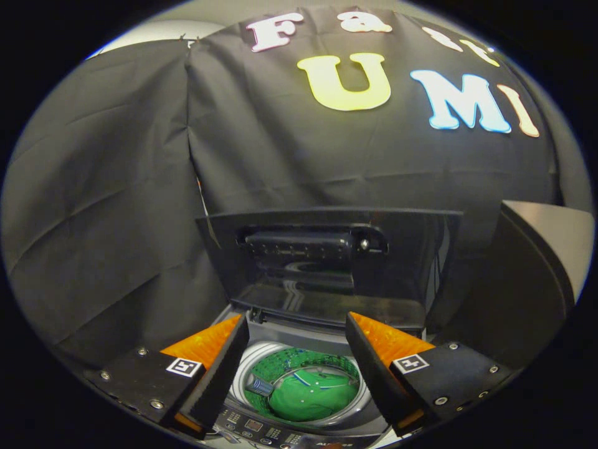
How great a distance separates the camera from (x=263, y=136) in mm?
638

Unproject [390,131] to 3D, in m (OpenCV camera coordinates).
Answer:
(0.301, -0.357, 0.561)

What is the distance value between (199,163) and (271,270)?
22.32 inches

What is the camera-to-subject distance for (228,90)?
1.858 feet

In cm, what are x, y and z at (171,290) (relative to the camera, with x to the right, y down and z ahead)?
(-45.9, 26.5, 59.4)

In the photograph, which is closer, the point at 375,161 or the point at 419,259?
the point at 419,259

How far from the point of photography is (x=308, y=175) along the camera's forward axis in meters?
0.67

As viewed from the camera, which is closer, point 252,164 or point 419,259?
point 419,259

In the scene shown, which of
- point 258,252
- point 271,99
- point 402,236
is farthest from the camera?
point 271,99

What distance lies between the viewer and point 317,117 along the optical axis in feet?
1.97

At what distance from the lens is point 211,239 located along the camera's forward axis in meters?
0.32

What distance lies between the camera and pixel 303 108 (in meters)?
0.59

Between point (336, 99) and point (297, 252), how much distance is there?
62.8 cm

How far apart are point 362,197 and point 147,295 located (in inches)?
33.29

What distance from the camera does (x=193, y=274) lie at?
659 mm

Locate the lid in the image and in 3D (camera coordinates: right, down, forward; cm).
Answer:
(325, 268), at (3.5, 6.7, 26.3)

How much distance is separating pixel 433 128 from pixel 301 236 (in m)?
0.65

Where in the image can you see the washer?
[299,429]

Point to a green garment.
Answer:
(313,396)

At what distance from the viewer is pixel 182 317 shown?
24.02 inches

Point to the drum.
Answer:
[269, 365]
